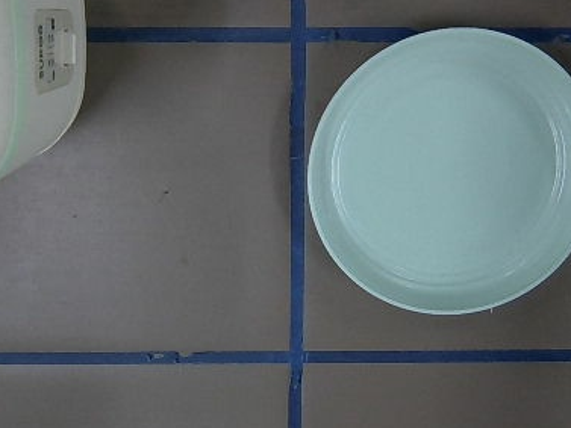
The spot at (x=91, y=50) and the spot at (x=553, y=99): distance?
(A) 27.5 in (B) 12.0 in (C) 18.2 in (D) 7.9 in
(B) 12.0 in
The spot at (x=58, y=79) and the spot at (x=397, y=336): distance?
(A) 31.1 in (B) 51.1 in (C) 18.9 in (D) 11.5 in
(D) 11.5 in
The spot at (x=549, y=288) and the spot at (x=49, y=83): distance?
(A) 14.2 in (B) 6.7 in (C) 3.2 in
(A) 14.2 in
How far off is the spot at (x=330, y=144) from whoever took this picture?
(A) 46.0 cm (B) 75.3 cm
(A) 46.0 cm
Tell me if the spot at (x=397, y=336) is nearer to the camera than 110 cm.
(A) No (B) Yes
(B) Yes
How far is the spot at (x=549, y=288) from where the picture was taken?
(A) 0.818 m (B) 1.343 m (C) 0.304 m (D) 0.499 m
(D) 0.499 m
